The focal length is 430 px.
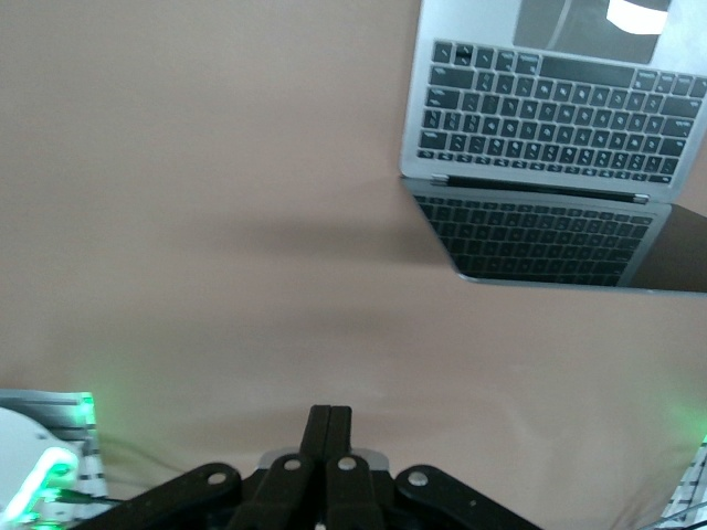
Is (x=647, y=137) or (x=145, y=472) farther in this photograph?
(x=145, y=472)

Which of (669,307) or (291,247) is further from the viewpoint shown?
(669,307)

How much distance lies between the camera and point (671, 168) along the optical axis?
433 millimetres

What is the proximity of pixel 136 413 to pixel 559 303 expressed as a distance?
504 millimetres

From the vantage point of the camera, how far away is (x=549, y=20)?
1.202 ft

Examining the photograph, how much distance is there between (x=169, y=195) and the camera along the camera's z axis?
1.306 ft

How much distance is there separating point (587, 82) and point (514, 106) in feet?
0.232

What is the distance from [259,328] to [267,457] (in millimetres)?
183

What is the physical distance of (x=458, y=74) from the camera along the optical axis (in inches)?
14.81

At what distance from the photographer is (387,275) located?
45.3 cm

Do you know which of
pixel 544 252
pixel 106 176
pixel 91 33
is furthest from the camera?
pixel 106 176

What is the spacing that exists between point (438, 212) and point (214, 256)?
22.8cm

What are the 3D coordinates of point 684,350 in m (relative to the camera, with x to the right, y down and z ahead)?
(0.414, 0.102, 0.536)

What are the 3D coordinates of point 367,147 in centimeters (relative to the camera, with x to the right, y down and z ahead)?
(1.0, -11.4, 39.9)

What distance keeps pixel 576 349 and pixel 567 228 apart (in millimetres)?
246

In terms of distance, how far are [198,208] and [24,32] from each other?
0.602ft

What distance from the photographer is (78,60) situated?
0.346m

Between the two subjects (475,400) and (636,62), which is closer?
(636,62)

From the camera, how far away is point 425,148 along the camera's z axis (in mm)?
400

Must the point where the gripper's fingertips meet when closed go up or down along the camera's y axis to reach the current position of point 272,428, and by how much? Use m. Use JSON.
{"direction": "down", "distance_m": 0.132}

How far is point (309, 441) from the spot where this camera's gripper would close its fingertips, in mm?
33

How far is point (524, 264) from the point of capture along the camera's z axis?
26.0cm

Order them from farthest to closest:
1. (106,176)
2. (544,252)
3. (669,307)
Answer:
(669,307) → (106,176) → (544,252)

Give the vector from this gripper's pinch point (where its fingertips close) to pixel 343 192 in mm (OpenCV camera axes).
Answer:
(-3, -137, 249)

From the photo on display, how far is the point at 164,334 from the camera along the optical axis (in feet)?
1.491

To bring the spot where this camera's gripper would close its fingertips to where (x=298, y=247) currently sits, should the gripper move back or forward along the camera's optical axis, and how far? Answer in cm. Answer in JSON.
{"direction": "forward", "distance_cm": 26.7}

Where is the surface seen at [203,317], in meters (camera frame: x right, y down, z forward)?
(-0.162, 0.050, 0.452)
